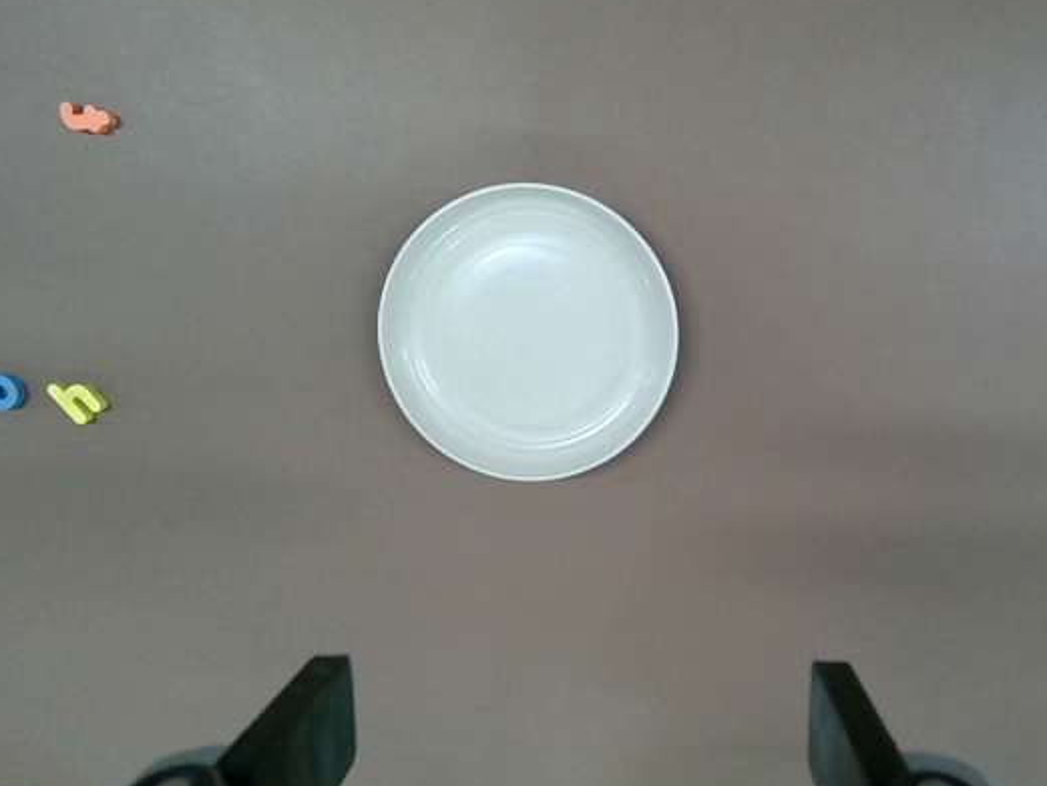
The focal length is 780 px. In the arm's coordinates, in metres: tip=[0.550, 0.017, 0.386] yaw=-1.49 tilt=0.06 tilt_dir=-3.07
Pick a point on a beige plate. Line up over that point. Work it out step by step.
Beige plate: pixel (529, 332)
Spot straight below the gripper: (619, 384)
Offset right in the image ≈ -0.061 m
Offset up in the image ≈ 0.037 m
Image right, in the arm's axes = (cos(yaw), sin(yaw)) = (cos(-1.49), sin(-1.49)) = (0.081, -0.997)
Image up, in the arm's axes = (-sin(yaw), cos(yaw)) = (0.997, 0.081)
Move = offset right × image right + offset up × image up = -0.061 × (0.081, -0.997) + 0.037 × (0.997, 0.081) = (0.032, 0.064) m
Target = tip + move = (0.550, 0.017) + (0.032, 0.064) = (0.582, 0.081) m
Distance to move = √(0.032² + 0.064²) = 0.072 m
Lined up before the move (within 0.02 m)? 0.072 ≥ 0.02, so no
